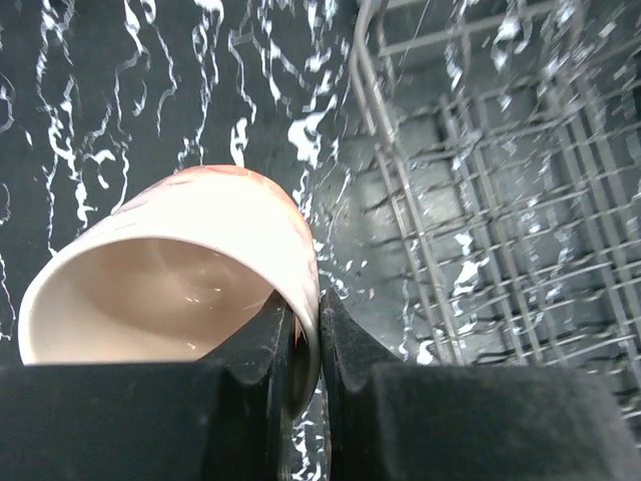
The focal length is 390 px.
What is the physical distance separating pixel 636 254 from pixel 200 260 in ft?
1.097

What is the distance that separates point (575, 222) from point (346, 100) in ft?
0.677

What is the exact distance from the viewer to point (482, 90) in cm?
31.1

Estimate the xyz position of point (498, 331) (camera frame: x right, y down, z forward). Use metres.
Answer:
(0.145, 0.069, 0.306)

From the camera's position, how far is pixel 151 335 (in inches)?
6.06

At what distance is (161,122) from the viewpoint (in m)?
0.310

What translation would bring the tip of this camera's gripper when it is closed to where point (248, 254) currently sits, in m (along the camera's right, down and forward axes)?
(-0.015, -0.016, -0.046)

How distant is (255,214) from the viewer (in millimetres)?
123

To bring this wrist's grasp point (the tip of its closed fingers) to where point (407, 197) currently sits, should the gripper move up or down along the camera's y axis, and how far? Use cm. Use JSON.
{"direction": "up", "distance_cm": 5.4}

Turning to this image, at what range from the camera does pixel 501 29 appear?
1.026 feet

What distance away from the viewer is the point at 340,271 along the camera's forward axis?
1.011 ft

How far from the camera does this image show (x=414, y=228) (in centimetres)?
30.8

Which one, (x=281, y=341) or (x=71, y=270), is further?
(x=71, y=270)

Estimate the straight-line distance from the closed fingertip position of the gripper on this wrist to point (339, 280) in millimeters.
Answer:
161

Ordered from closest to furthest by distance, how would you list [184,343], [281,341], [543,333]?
[281,341]
[184,343]
[543,333]

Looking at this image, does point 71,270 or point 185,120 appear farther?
point 185,120

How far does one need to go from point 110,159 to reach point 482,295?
31.2 centimetres

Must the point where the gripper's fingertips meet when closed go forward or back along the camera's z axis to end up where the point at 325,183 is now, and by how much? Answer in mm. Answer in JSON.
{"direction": "forward", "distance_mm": 160}

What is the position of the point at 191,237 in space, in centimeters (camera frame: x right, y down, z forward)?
(-3.0, -0.1, 9.8)

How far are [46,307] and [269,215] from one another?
71 millimetres

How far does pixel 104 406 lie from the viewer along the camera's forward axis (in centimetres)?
3.2

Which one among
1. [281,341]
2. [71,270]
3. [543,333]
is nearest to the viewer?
[281,341]

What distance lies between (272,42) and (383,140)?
0.388ft

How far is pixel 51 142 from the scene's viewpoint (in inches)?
12.19

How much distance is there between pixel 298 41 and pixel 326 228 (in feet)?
0.497

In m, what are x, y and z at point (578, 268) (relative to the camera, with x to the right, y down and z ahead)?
(0.210, 0.020, 0.307)
